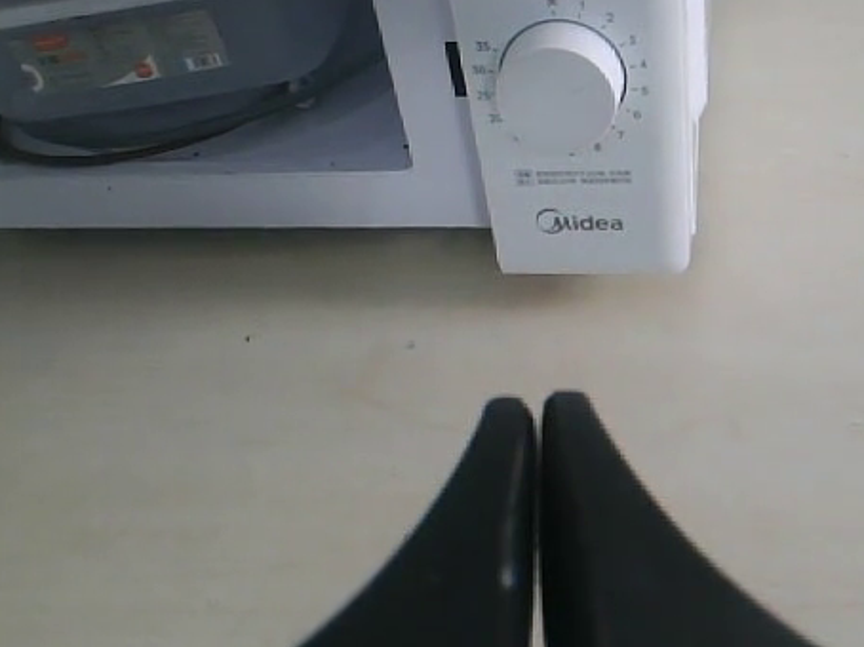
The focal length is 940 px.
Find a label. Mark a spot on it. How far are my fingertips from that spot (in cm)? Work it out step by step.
Where the fingertips would meet: pixel (548, 478), depth ~ 12.0 cm
Label: pixel (71, 59), depth ~ 47.6 cm
Ahead = object depth - fingertip depth = 47.6 - 12.0 = 35.6 cm
Right of the fingertips ~ -23.5 cm
Down from the fingertips ~ -11.2 cm
Distance = sqrt(ahead**2 + right**2 + down**2) = sqrt(35.6**2 + (-23.5)**2 + (-11.2)**2) = 44.1 cm
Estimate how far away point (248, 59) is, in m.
0.470
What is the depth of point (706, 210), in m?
0.448
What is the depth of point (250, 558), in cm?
31.8
